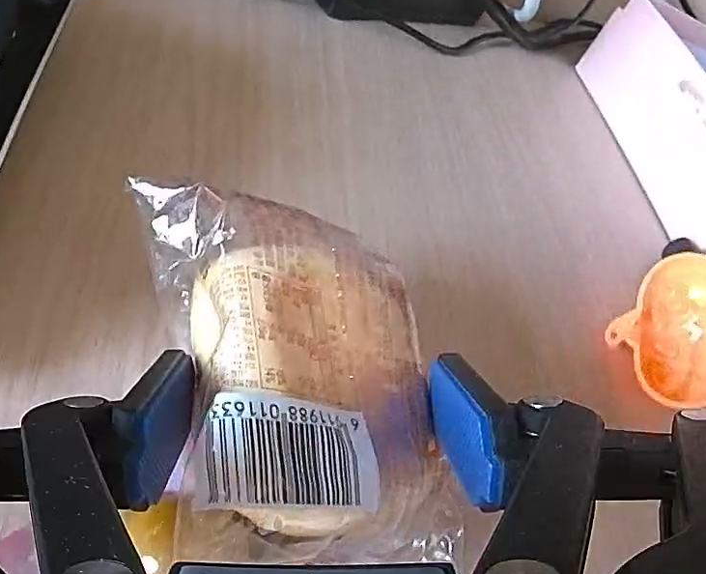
Does the orange translucent toy at (683, 330) or the pink box at (693, 128) sit farther from the camera?
=> the pink box
What's the straight distance from the orange translucent toy at (683, 330) over to the barcode label at (290, 454) in cm?
=> 17.3 cm
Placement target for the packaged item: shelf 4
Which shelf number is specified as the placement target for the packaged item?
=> Shelf 4
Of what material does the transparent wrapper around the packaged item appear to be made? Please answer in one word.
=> Plastic
Depth to the barcode label at (290, 454), please. Use cm.
=> 11.9 cm
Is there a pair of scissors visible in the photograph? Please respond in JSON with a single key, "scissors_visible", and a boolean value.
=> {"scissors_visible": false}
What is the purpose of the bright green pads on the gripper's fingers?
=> The pads on the gripper's fingers are blue rather than green, and they appear to be for gripping objects.
Find the distance between the surface at (321, 256) and the camera. Use cm.
=> 14.5 cm
